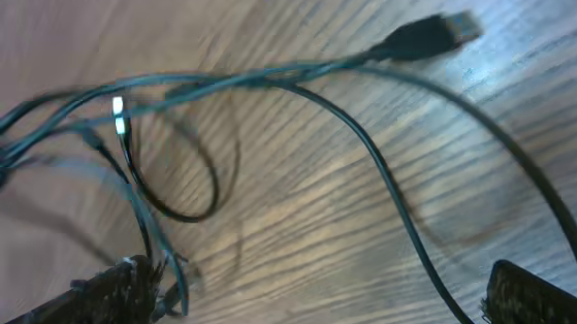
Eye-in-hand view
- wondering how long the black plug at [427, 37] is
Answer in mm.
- Around 51 mm
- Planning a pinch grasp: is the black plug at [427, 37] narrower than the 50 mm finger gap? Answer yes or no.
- Yes
